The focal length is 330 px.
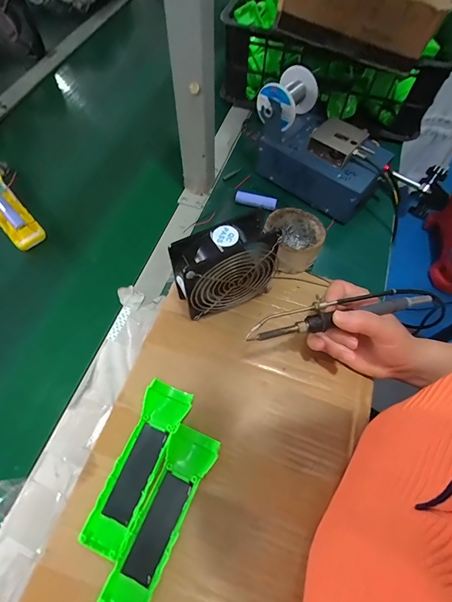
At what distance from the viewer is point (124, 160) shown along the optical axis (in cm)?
75.4

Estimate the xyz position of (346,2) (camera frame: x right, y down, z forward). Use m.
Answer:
(0.165, -0.408, 0.447)

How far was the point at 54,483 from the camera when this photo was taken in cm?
34.6

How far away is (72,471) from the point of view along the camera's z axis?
352 mm

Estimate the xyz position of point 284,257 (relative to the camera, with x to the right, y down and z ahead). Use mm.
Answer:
(79, -59, 445)

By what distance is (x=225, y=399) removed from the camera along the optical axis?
0.39 m

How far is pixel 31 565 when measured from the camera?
0.31 metres

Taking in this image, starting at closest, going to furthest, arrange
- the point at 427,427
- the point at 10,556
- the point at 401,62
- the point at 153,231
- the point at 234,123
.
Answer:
the point at 427,427 < the point at 10,556 < the point at 401,62 < the point at 234,123 < the point at 153,231

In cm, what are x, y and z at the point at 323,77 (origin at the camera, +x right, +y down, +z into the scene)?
(18.2, -41.8, 61.2)

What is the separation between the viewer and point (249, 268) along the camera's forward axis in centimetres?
37.4

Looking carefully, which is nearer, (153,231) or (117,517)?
(117,517)

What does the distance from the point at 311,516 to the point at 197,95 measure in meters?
0.50

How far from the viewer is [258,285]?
417 mm

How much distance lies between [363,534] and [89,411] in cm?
29.9

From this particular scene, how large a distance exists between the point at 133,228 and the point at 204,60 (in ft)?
1.60

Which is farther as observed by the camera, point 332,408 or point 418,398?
point 332,408

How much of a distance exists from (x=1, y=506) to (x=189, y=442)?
20.0 centimetres

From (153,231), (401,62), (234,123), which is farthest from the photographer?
(153,231)

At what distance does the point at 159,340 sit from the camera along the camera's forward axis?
0.42 metres

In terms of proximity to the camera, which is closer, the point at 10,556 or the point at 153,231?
the point at 10,556

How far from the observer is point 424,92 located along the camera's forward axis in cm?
61.5

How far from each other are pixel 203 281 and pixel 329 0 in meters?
0.45

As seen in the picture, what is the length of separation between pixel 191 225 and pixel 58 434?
1.115 ft
